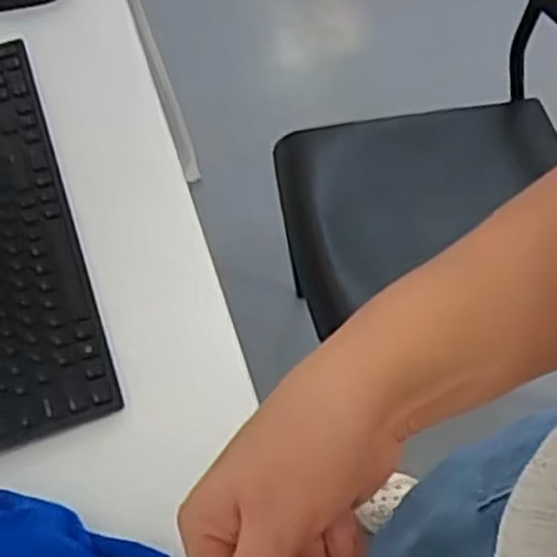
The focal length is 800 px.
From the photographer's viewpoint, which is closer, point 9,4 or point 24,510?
point 24,510

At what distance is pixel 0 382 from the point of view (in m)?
0.661

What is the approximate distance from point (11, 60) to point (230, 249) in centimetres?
75.7

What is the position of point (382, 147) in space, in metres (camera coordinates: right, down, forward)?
(0.151, -0.188, 1.151)

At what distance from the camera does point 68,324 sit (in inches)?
26.95

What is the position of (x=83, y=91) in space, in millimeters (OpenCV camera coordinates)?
(-225, -215, 979)

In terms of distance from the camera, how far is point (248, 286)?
5.062 ft

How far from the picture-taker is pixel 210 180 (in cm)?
170.5

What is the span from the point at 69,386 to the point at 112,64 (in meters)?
0.453

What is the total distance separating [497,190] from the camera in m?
1.166

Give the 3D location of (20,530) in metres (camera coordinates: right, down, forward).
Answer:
(-0.182, 0.179, 0.575)

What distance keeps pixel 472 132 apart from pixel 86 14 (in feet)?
1.807

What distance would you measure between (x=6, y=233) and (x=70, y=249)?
5.6cm

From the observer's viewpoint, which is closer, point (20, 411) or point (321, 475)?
point (321, 475)

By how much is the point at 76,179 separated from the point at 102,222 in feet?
0.223

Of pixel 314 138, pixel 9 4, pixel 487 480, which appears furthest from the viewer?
pixel 314 138

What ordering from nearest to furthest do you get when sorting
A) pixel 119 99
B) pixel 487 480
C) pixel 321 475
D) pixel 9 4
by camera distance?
1. pixel 321 475
2. pixel 487 480
3. pixel 9 4
4. pixel 119 99

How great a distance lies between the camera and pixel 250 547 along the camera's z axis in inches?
10.48

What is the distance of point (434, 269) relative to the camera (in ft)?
1.085

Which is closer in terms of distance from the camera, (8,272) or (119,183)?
(8,272)

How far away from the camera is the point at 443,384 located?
0.315 metres

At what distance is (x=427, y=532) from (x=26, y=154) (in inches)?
19.87

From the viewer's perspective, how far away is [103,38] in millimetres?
930
